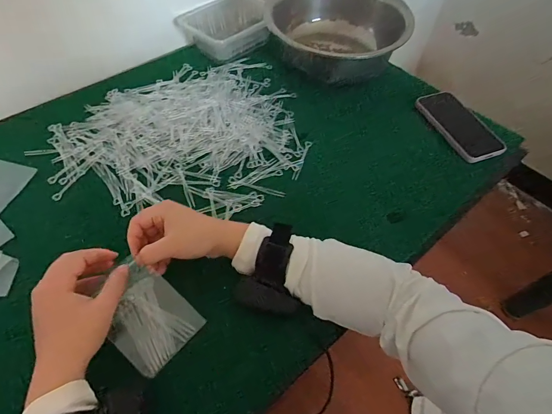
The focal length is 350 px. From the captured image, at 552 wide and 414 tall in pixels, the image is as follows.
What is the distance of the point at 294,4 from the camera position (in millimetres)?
636

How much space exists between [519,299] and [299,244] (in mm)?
1195

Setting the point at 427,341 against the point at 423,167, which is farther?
the point at 423,167

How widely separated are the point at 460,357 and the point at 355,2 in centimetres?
61.5

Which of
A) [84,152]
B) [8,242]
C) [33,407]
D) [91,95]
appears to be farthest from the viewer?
[91,95]

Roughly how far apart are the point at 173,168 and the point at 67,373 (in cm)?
30.1

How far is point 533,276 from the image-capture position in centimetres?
106.1

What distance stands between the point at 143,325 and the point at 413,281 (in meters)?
0.291

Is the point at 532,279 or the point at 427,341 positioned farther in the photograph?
the point at 532,279

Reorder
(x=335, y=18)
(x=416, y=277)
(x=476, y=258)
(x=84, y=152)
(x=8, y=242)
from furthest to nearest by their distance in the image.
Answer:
(x=476, y=258) > (x=335, y=18) > (x=84, y=152) > (x=8, y=242) > (x=416, y=277)

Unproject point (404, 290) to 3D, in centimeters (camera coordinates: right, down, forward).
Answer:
(13.1, 8.5, 35.2)

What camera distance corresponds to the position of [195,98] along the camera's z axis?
23.47 inches

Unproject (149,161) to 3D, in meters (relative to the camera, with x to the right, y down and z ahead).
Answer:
(-0.191, -0.069, 0.524)

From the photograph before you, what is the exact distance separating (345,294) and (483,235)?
3.277 ft

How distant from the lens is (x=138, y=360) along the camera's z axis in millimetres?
362

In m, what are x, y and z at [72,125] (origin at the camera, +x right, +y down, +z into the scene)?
(-0.336, -0.135, 0.572)

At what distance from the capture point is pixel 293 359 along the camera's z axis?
1.656 ft

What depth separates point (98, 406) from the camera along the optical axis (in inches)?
12.26

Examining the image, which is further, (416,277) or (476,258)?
(476,258)

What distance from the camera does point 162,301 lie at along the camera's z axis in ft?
1.276

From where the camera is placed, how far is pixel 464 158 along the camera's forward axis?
0.550 m

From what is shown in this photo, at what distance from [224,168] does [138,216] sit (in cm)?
16.9

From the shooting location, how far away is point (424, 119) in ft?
1.989
